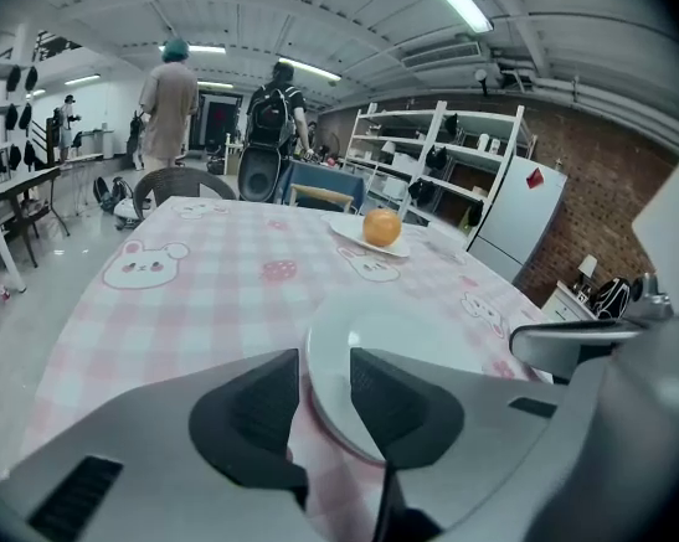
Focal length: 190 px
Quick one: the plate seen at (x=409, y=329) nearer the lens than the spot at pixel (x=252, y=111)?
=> yes
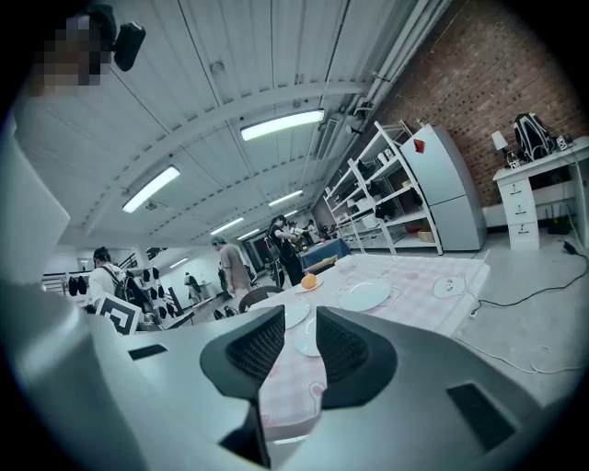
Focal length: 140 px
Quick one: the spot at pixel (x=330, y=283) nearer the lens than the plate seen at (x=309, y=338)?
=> no
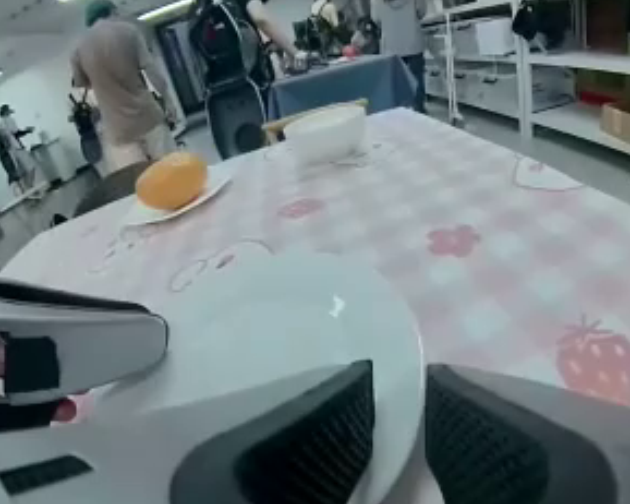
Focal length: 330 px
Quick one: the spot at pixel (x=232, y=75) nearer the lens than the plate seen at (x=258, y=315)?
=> no
